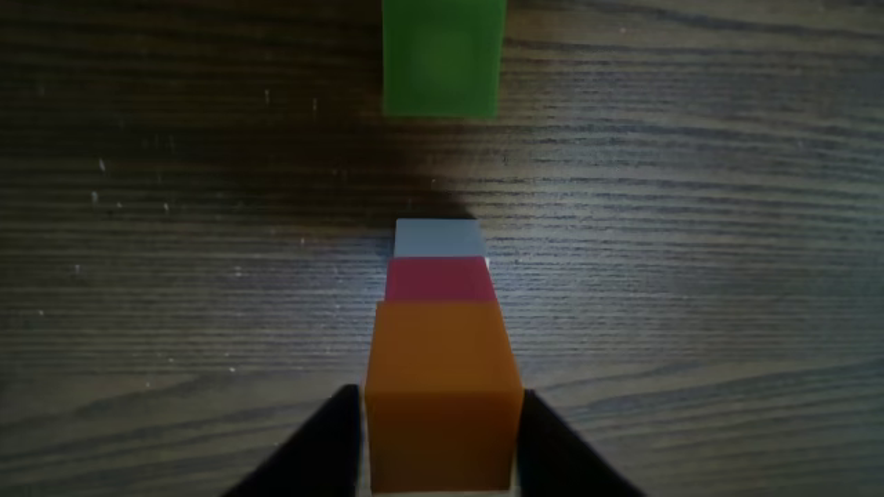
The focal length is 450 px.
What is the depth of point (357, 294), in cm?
15.3
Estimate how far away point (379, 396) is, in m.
0.08
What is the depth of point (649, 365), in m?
0.17
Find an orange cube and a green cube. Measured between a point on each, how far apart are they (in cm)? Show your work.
Orange cube: at (444, 384), depth ≈ 7.9 cm
Green cube: at (444, 33), depth ≈ 9.6 cm
Gap across the image ≈ 7.0 cm
Depth gap = 9.6 - 7.9 = 1.7 cm
Total distance = √(gap across the image² + depth gap²) = √(7.0² + 1.7²) = 7.2 cm
